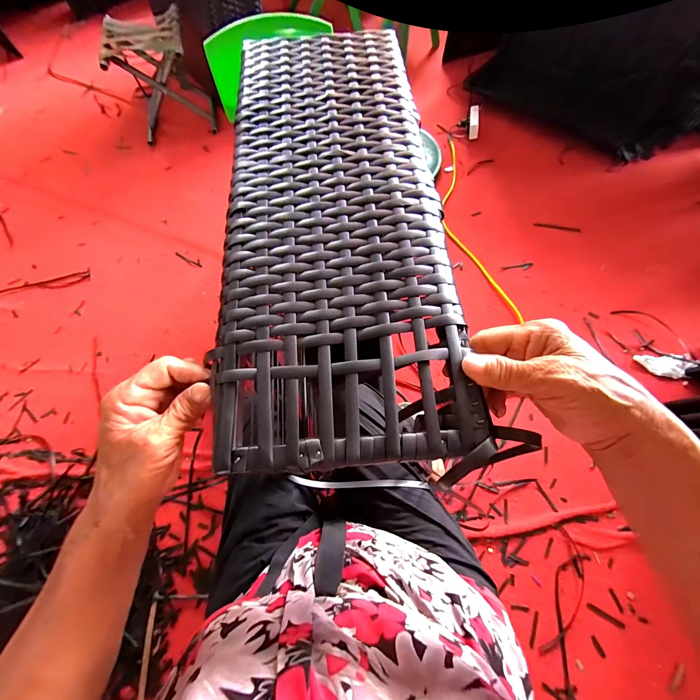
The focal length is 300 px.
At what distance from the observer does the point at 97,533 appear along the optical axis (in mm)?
210

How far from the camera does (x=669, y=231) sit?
3.479 ft

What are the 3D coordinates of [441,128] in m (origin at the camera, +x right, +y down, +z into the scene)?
(0.389, -0.937, 1.302)

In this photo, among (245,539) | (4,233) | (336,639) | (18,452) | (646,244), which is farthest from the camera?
(4,233)

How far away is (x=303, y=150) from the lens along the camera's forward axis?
298 mm

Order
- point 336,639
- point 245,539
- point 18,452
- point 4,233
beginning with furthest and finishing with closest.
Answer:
point 4,233
point 18,452
point 245,539
point 336,639

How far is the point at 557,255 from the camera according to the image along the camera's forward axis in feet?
3.500

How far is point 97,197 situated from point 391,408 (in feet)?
5.351

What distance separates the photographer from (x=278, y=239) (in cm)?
25.6

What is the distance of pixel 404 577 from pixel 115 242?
144.0 centimetres

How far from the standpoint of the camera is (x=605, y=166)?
47.36 inches

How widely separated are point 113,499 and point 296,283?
196 millimetres

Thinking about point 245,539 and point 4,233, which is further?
point 4,233

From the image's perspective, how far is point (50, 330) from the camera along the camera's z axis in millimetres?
1026

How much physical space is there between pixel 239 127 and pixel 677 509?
47.2cm

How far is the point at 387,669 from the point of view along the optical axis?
0.213m

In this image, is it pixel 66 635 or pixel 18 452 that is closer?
pixel 66 635

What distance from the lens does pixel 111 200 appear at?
4.096 ft

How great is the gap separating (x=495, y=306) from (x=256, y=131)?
905 mm

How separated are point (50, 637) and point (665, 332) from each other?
135.6cm

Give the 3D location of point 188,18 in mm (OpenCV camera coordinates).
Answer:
(-672, -1380, 1288)

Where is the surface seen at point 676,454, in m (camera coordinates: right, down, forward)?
(0.189, 0.061, 0.175)

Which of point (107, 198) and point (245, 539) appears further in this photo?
point (107, 198)
